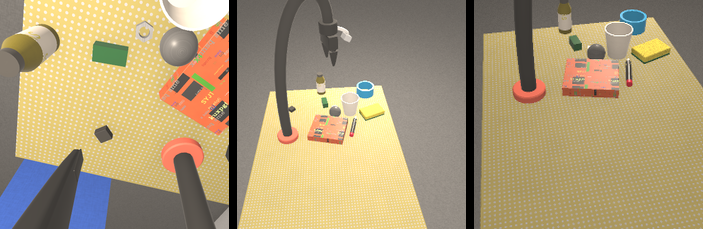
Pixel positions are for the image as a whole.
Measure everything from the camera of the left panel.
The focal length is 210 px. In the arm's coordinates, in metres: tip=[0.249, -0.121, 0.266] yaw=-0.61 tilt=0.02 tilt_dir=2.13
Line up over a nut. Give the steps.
Nut: at (147, 37)
Where the gripper would land: (142, 35)
Error right in the image ≈ 0.007 m
Error up in the image ≈ 0.000 m
Image right, in the arm's axes = (cos(yaw), sin(yaw)) = (cos(-0.61), sin(-0.61)) = (0.820, -0.573)
Image up, in the arm's axes = (-sin(yaw), cos(yaw)) = (0.573, 0.820)
Move = error right × image right + error up × image up = 0.007 × (0.820, -0.573) + 0.000 × (0.573, 0.820) = (0.006, -0.004) m
Target = tip + move = (0.249, -0.121) + (0.006, -0.004) = (0.255, -0.125) m
Length of the move = √(0.006² + (-0.004)²) = 0.007 m
Lined up before moving (within 0.02 m)? 0.007 < 0.02, so yes
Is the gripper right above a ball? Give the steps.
Ball: at (178, 46)
Where the gripper would land: (142, 35)
Error right in the image ≈ 0.049 m
Error up in the image ≈ -0.004 m
Image right, in the arm's axes = (cos(yaw), sin(yaw)) = (cos(-0.61), sin(-0.61)) = (0.820, -0.573)
Image up, in the arm's axes = (-sin(yaw), cos(yaw)) = (0.573, 0.820)
Move = error right × image right + error up × image up = 0.049 × (0.820, -0.573) + (-0.004) × (0.573, 0.820) = (0.038, -0.031) m
Target = tip + move = (0.249, -0.121) + (0.038, -0.031) = (0.287, -0.152) m
Length of the move = √(0.038² + (-0.031)²) = 0.049 m
Lined up (within 0.02 m)? 0.049 ≥ 0.02, so no
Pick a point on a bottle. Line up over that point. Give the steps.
Bottle: at (25, 50)
Where the gripper would land: (142, 35)
Error right in the image ≈ -0.139 m
Error up in the image ≈ 0.004 m
Image right, in the arm's axes = (cos(yaw), sin(yaw)) = (cos(-0.61), sin(-0.61)) = (0.820, -0.573)
Image up, in the arm's axes = (-sin(yaw), cos(yaw)) = (0.573, 0.820)
Move = error right × image right + error up × image up = -0.139 × (0.820, -0.573) + 0.004 × (0.573, 0.820) = (-0.112, 0.083) m
Target = tip + move = (0.249, -0.121) + (-0.112, 0.083) = (0.137, -0.038) m
Length of the move = √((-0.112)² + 0.083²) = 0.139 m
Lined up before moving (within 0.02 m)? 0.139 ≥ 0.02, so no
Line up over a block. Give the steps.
Block: at (109, 53)
Where the gripper would land: (142, 35)
Error right in the image ≈ -0.049 m
Error up in the image ≈ -0.020 m
Image right, in the arm's axes = (cos(yaw), sin(yaw)) = (cos(-0.61), sin(-0.61)) = (0.820, -0.573)
Image up, in the arm's axes = (-sin(yaw), cos(yaw)) = (0.573, 0.820)
Move = error right × image right + error up × image up = -0.049 × (0.820, -0.573) + (-0.020) × (0.573, 0.820) = (-0.052, 0.012) m
Target = tip + move = (0.249, -0.121) + (-0.052, 0.012) = (0.197, -0.109) m
Length of the move = √((-0.052)² + 0.012²) = 0.053 m
Lined up before moving (within 0.02 m)? 0.053 ≥ 0.02, so no
